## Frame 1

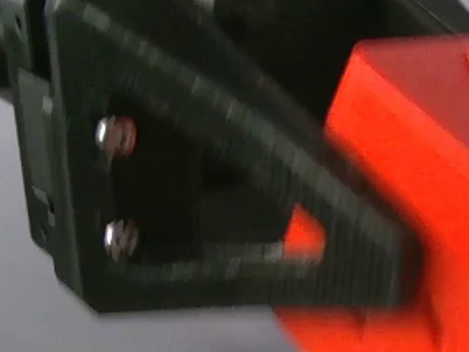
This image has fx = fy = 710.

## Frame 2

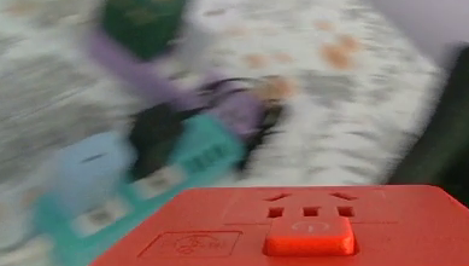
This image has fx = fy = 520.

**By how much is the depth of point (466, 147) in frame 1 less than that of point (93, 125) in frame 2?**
13.1 inches

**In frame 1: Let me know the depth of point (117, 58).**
5.1 inches

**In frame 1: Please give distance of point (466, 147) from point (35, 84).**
3.7 inches

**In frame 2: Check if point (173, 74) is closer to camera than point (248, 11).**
yes

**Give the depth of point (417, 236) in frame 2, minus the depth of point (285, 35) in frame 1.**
-3.6 inches

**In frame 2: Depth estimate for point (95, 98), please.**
17.6 inches

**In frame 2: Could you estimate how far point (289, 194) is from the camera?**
4.0 inches

